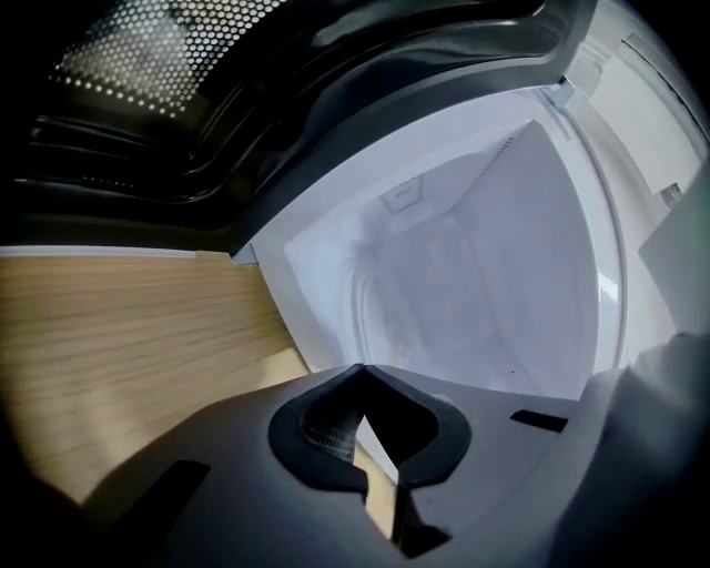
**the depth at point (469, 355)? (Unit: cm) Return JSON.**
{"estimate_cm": 29.5}

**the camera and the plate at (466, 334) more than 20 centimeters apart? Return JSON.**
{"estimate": true}

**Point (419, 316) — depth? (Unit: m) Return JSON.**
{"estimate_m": 0.356}

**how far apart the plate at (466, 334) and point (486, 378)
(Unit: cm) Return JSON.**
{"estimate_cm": 10.4}

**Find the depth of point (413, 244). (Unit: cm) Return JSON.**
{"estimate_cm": 32.2}

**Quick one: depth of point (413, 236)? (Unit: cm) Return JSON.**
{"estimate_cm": 31.5}

